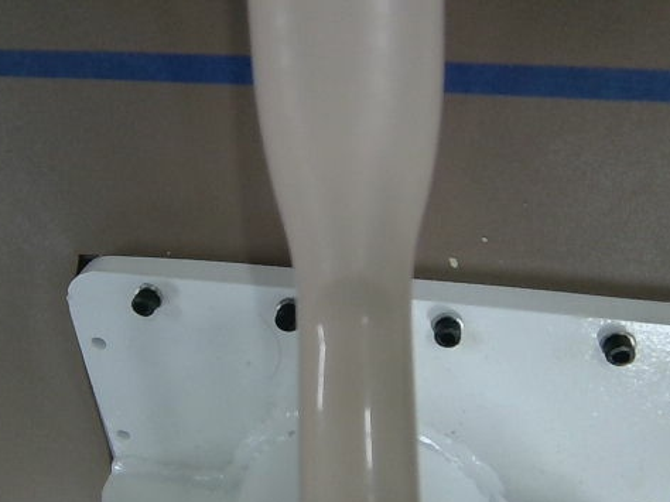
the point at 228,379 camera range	286 mm
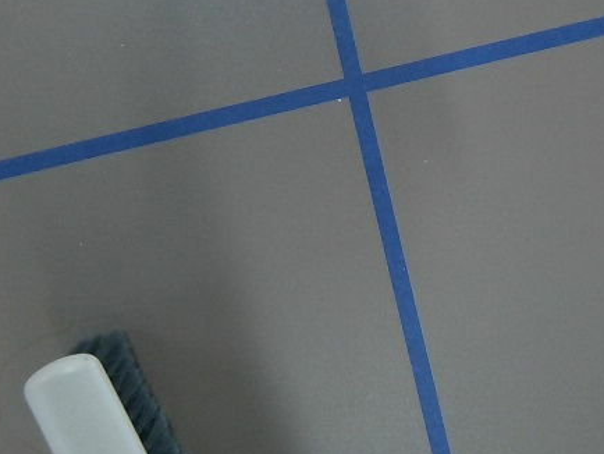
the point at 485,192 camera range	342 mm
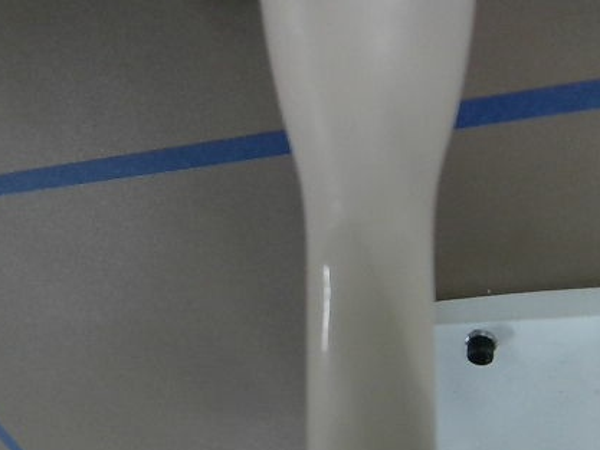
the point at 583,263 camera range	238 mm
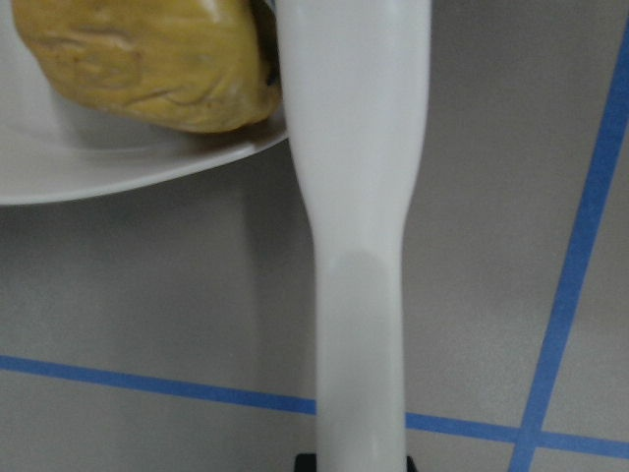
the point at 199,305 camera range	232 mm
